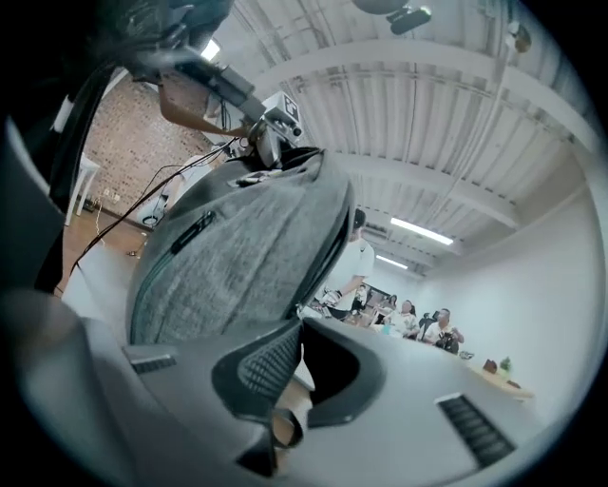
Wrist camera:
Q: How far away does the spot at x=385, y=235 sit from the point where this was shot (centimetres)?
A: It's roughly 362.1cm from the lens.
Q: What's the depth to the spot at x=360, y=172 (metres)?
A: The depth is 1.933m.
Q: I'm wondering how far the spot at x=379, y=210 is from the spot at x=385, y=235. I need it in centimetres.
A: Roughly 91.9cm in a straight line.
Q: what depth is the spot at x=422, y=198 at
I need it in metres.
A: Its depth is about 1.989m.
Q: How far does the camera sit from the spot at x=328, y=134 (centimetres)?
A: Its depth is about 189.2cm.
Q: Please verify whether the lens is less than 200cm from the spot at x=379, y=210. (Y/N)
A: N
